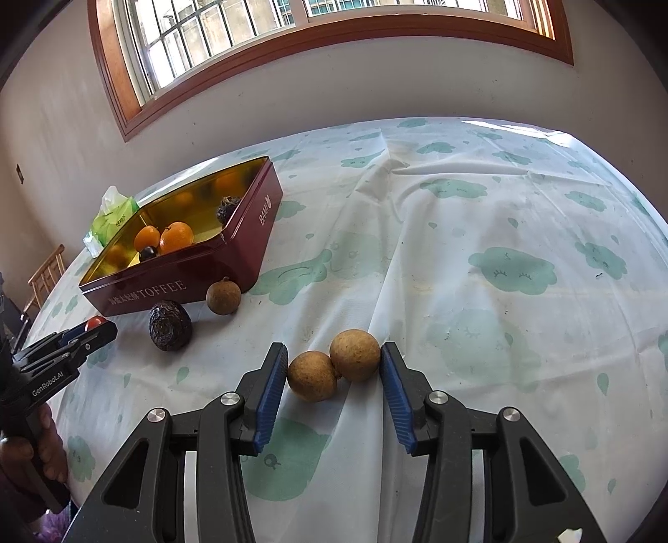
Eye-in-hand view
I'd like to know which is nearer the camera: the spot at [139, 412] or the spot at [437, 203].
The spot at [139, 412] is nearer the lens.

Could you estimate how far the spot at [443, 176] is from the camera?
About 24.7 centimeters.

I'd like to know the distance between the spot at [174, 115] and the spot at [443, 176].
~84.5 centimeters

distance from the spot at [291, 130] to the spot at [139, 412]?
Roughly 71.5 centimeters.

